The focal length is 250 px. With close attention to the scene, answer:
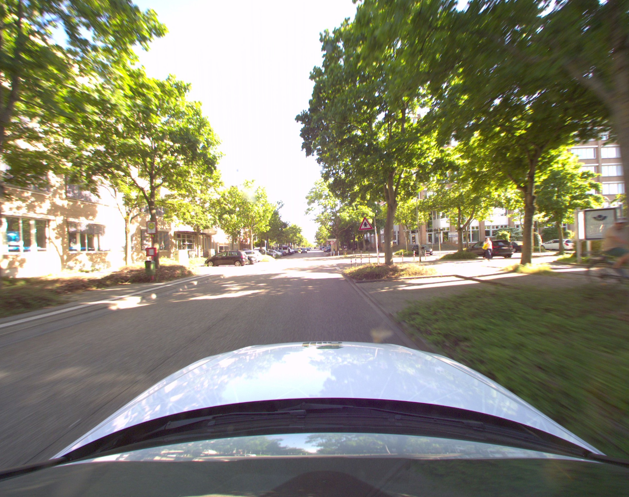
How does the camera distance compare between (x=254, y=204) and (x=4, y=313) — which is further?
(x=254, y=204)

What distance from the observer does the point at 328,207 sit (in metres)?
39.9

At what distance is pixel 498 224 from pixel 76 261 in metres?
58.7

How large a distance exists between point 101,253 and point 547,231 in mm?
61881

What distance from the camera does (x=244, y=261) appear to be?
23740mm

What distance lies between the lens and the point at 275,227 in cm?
4299

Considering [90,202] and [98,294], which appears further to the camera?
[90,202]

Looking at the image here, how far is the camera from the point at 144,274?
12.5 meters

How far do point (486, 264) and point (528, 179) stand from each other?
5.07 metres

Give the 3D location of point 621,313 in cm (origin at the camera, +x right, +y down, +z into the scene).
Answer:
(406, 84, 318)

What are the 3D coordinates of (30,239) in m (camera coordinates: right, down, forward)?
(-20.34, -0.61, 18.04)

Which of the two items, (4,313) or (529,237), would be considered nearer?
(4,313)

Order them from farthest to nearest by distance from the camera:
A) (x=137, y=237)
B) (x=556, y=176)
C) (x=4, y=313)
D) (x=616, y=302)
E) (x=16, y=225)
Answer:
(x=137, y=237) → (x=556, y=176) → (x=16, y=225) → (x=4, y=313) → (x=616, y=302)

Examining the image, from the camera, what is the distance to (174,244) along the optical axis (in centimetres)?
3240

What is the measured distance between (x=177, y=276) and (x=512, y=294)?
14.8 m

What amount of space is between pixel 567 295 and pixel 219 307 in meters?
7.38

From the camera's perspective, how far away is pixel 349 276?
12.1 meters

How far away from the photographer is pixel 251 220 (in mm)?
34084

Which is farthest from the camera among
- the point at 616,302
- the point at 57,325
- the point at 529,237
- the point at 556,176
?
the point at 556,176

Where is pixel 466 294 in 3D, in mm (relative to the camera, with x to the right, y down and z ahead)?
(2877, 858, 4592)

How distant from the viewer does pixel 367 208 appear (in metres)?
41.3

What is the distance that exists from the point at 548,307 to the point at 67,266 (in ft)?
86.5

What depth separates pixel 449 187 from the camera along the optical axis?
20.6 m
